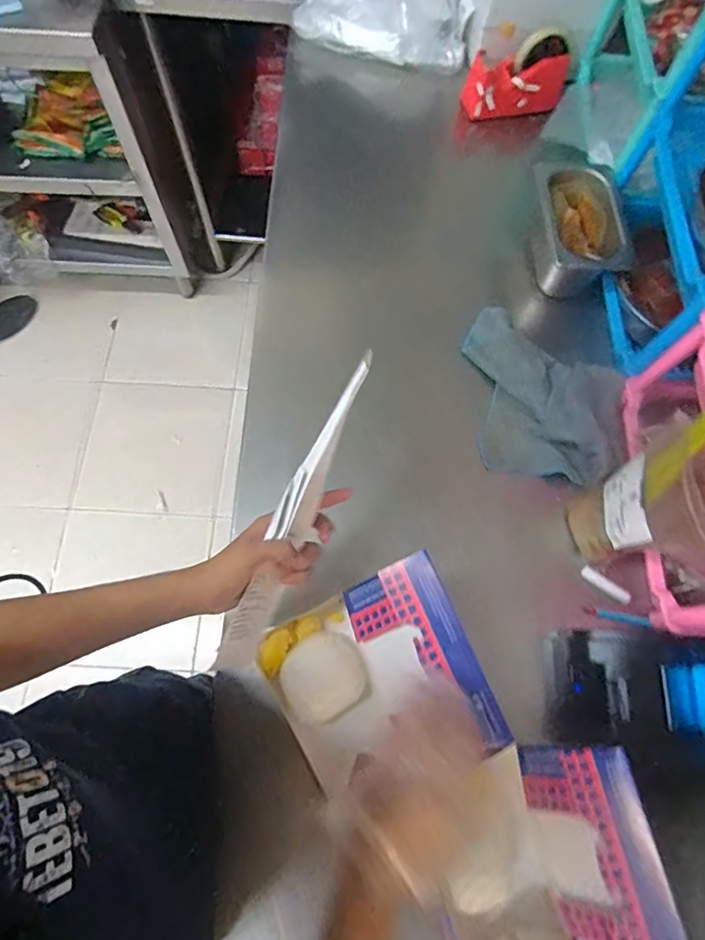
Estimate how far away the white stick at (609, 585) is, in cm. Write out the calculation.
Opposite edges: (582, 569), (629, 602)
Actual span ≈ 6.8 cm
Span in pixels = √((629 − 582)² + (602 − 569)²) = 57 px
Focal length ≈ 510 px
Depth = focal length × actual span ÷ span in pixels = 510 × 6.8 ÷ 57 = 60.8 cm
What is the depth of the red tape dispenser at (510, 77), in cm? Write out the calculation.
Opposite edges: (465, 78), (567, 78)
Actual span ≈ 16.5 cm
Span in pixels = 567 − 465 = 102 px
Depth = focal length × actual span ÷ span in pixels = 510 × 16.5 ÷ 102 = 82.5 cm
